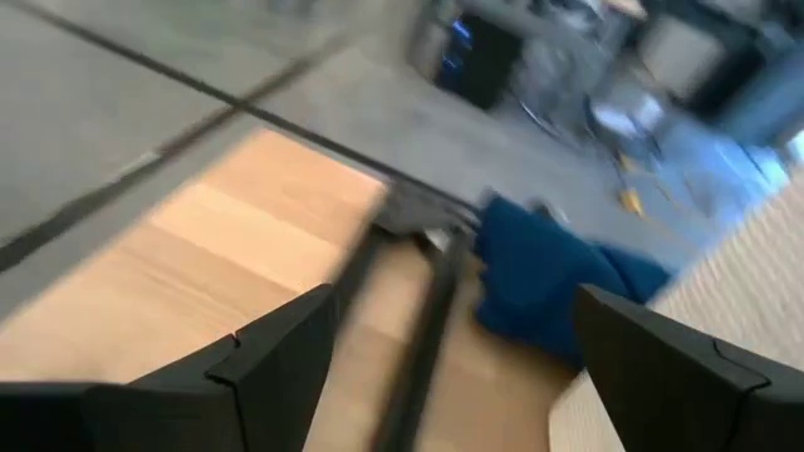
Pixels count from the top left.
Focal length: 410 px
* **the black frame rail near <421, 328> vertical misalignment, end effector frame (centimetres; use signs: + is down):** 8.1
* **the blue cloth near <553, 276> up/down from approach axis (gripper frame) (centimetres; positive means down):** 5.5
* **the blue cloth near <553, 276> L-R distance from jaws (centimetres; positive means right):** 7.8
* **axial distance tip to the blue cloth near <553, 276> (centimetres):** 12.4
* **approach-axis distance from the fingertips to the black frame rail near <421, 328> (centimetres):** 10.9
